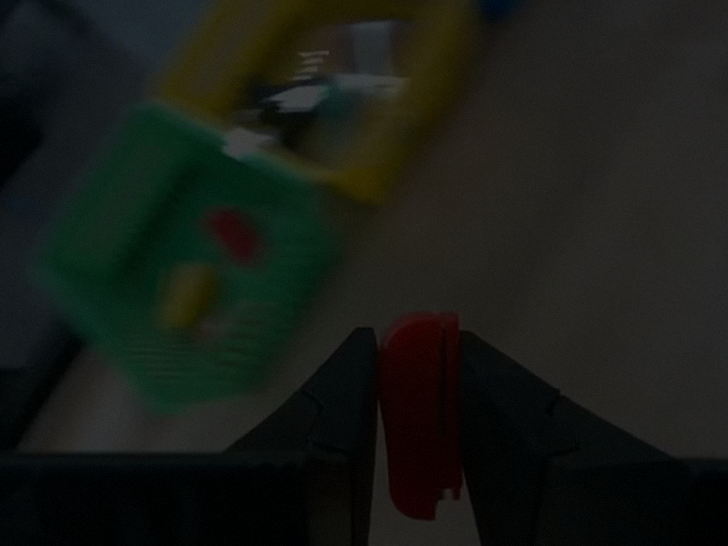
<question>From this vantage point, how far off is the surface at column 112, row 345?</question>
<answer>23.5 cm or so.</answer>
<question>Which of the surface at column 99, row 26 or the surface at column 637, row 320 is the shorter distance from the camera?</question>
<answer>It looks like the surface at column 637, row 320 is nearer.</answer>
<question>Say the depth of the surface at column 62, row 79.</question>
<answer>It's about 244.1 cm away.</answer>
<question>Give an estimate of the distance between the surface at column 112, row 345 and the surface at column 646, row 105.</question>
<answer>Just about 26.6 cm.</answer>
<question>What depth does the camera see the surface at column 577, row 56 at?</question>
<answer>Maybe 23.4 cm.</answer>
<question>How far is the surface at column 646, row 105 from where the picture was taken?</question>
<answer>It's about 21.0 cm away.</answer>
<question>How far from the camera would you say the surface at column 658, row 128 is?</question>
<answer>I'd say 20.5 cm.</answer>
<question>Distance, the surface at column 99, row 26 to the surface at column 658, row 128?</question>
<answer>Roughly 290.6 cm in a straight line.</answer>
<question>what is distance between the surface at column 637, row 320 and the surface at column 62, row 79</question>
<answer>About 293.4 cm.</answer>
